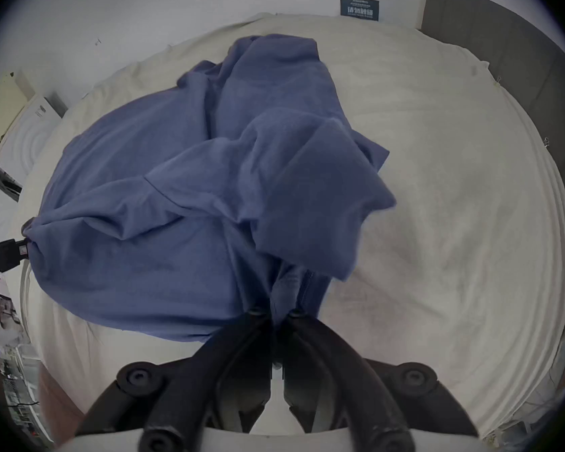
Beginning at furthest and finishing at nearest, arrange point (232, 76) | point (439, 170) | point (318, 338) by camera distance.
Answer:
1. point (232, 76)
2. point (439, 170)
3. point (318, 338)

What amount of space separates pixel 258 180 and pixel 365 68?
0.734ft

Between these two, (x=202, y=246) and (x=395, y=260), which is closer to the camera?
(x=395, y=260)

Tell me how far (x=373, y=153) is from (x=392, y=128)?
47 mm

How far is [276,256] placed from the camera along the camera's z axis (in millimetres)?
122

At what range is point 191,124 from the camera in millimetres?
171

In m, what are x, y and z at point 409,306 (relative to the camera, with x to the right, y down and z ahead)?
(0.084, 0.054, 0.102)

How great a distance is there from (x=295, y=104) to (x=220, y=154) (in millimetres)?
85

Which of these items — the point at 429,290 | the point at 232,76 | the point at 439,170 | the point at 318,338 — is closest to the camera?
the point at 318,338

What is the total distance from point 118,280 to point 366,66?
0.392 metres

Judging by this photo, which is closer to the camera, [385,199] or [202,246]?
[385,199]

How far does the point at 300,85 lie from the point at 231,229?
0.158m

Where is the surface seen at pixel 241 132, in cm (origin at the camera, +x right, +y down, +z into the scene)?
(-3.5, -8.1, 15.0)

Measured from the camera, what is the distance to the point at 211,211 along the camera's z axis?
0.446 feet

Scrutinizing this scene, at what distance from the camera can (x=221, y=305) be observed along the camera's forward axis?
13.1 cm

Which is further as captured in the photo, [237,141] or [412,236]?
[237,141]

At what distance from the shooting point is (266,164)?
132 mm

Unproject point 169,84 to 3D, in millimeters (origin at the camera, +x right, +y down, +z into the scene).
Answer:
(-187, -233, 222)

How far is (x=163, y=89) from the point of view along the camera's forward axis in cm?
21.8

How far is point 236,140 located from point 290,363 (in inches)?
6.10

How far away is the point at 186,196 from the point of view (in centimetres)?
13.8

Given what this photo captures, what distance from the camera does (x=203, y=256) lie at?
5.50 inches

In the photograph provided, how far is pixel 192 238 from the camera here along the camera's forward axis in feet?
0.472
